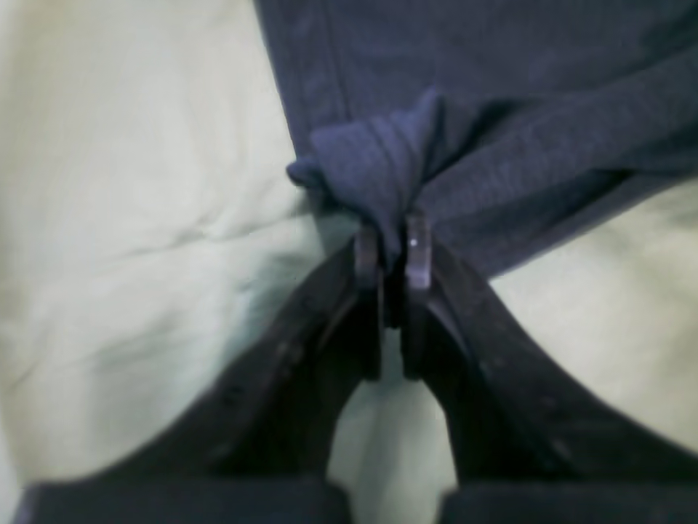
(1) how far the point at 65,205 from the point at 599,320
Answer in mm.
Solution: Roughly 258 mm
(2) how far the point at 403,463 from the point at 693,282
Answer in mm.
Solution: Roughly 157 mm
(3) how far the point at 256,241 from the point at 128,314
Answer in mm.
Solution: Roughly 67 mm
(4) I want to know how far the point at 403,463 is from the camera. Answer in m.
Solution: Roughly 0.172 m
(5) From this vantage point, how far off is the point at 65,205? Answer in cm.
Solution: Roughly 20.6 cm
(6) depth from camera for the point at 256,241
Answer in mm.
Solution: Roughly 193 mm
